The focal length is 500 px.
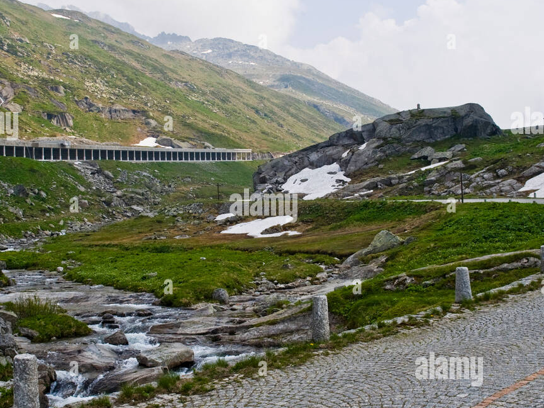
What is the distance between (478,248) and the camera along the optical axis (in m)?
36.5

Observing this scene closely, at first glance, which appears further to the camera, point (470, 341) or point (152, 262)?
point (152, 262)

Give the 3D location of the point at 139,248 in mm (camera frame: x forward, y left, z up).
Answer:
(72912, 19509, -6525)

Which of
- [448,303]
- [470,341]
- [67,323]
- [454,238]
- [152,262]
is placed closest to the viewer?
[470,341]

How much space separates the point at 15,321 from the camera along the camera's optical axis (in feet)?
93.7

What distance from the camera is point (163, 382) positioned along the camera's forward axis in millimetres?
14955

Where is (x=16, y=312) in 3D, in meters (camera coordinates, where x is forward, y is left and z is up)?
(30.43, 15.86, -6.73)

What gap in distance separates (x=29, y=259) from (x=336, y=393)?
2389 inches

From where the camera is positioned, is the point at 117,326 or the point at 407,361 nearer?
the point at 407,361

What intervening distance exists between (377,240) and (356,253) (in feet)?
8.76

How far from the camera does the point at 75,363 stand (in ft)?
72.6

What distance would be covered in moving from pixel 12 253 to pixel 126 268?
25697 mm

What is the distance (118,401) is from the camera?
13.9 m

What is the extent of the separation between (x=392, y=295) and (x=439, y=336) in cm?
793

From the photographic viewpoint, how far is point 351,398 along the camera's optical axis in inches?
496

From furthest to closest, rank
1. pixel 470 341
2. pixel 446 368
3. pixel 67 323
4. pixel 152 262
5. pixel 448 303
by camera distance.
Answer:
pixel 152 262 > pixel 67 323 > pixel 448 303 > pixel 470 341 > pixel 446 368

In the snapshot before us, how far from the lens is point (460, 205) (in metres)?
58.7

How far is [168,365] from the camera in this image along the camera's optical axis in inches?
838

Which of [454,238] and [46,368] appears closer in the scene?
[46,368]

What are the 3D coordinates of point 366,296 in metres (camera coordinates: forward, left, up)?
(27.48, -5.22, -5.14)

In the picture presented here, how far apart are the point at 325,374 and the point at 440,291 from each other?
12.8m

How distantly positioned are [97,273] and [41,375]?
35940 mm

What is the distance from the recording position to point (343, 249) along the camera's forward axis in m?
56.6
